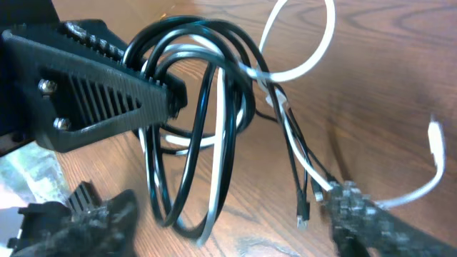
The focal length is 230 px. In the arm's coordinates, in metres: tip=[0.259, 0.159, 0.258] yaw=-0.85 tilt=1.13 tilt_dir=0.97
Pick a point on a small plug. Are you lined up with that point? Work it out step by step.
Small plug: at (302, 203)
Spot straight below the gripper: below the picture
Error right in the picture ≈ -0.011 m
Error up in the picture ≈ 0.081 m
Picture right, in the arm's axes = (cos(yaw), sin(yaw)) = (cos(-0.85), sin(-0.85)) = (0.660, -0.751)
Picture up, in the arm's axes = (-sin(yaw), cos(yaw)) = (0.751, 0.660)
Move = error right * picture right + error up * picture up = -0.011 * (0.660, -0.751) + 0.081 * (0.751, 0.660) = (0.054, 0.062) m
New position = tip + move = (0.259, 0.159) + (0.054, 0.062) = (0.313, 0.221) m
Distance to move = sqrt(0.054^2 + 0.062^2) = 0.082 m
Lined up (within 0.02 m)? 0.082 >= 0.02, so no
